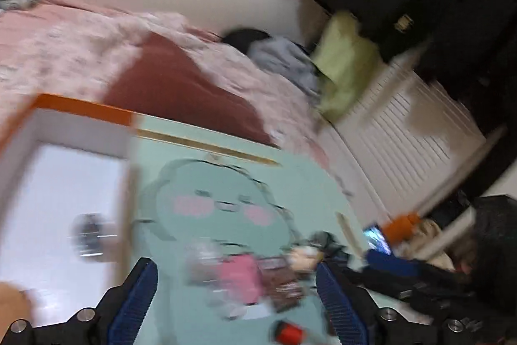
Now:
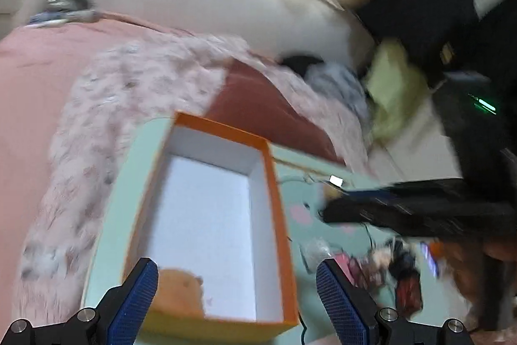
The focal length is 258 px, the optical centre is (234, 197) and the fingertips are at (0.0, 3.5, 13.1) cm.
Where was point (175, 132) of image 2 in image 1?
[38, 116]
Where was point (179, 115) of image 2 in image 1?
[41, 97]
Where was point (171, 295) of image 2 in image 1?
out of view
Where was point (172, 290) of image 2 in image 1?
out of view
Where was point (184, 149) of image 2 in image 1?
[54, 134]
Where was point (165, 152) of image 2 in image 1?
[18, 140]
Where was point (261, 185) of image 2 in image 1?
[122, 172]
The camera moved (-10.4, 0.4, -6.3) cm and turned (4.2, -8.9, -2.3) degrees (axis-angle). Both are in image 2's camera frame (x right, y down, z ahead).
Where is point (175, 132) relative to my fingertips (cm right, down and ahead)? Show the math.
Match in image 1: (38, 116)
Lens distortion: too large to triangulate
Depth by eye ≈ 31.1 cm
Right of the camera ≈ -7.4 cm
Down from the camera ≈ -8.1 cm
From the fingertips = (right, down, depth) - fingertips = (-7.4, -8.1, 31.1) - (0.0, 3.5, 13.1) = (-7.4, -11.6, 18.0) cm
Is that point where the fingertips would close? no
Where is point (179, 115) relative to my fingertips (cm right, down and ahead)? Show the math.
Match in image 1: (41, 97)
Lens distortion: too large to triangulate
Depth by eye ≈ 29.6 cm
Right of the camera ≈ -6.7 cm
Down from the camera ≈ -9.9 cm
From the fingertips = (right, down, depth) - fingertips = (-6.7, -9.9, 29.6) - (0.0, 3.5, 13.1) = (-6.7, -13.4, 16.5) cm
Is that point where the fingertips would close? no
